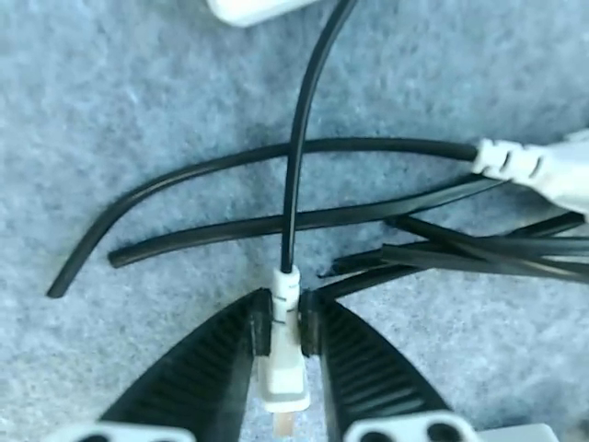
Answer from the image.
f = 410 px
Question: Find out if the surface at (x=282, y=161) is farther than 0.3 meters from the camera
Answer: no

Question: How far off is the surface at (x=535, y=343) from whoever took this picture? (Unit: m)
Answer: 0.150 meters

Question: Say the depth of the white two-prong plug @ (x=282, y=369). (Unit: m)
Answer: 0.126 meters

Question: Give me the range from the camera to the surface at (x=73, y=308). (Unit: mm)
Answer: 139 millimeters

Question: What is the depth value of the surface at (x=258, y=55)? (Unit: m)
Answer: 0.116 meters

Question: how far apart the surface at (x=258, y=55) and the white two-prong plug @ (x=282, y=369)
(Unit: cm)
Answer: 9.2 centimeters

